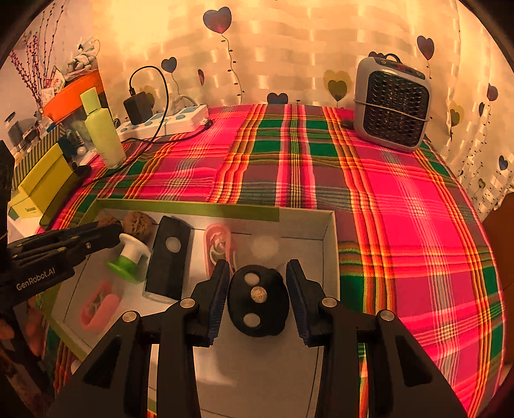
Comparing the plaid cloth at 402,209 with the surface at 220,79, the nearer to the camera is the plaid cloth at 402,209.
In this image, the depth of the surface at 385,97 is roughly 7.2 inches.
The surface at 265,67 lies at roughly 13.0 inches from the camera.
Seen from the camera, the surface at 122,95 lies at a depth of 15.5 inches.
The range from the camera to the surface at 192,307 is 2.9 inches.
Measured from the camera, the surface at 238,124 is 12.3 inches away.
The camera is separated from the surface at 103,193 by 9.1 inches.
